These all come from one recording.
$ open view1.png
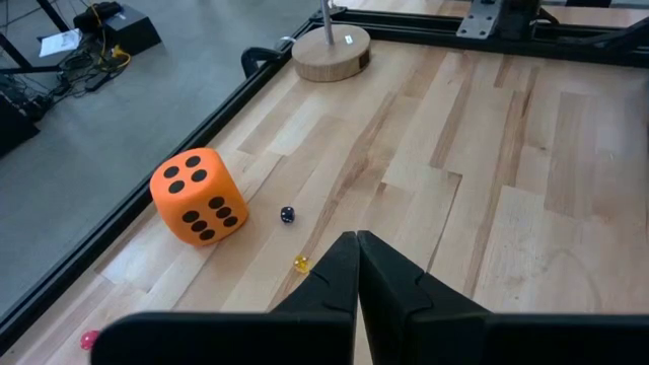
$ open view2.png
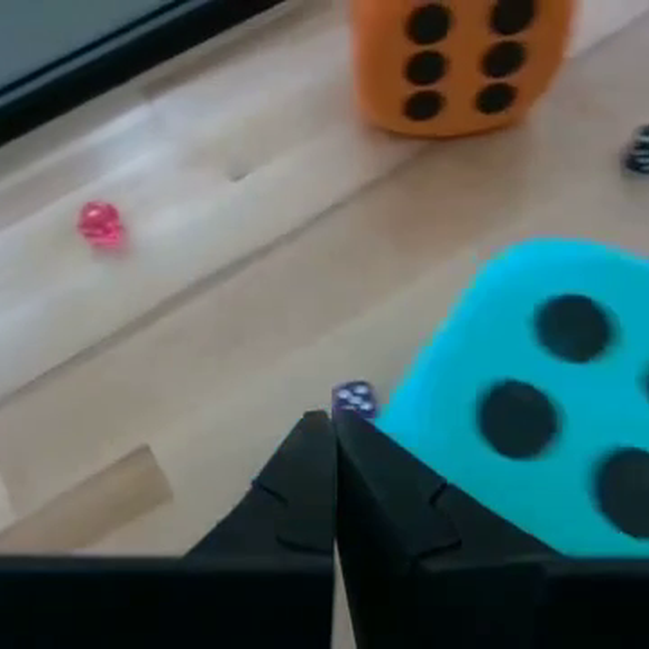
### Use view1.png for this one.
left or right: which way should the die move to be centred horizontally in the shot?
right

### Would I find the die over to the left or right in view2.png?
right

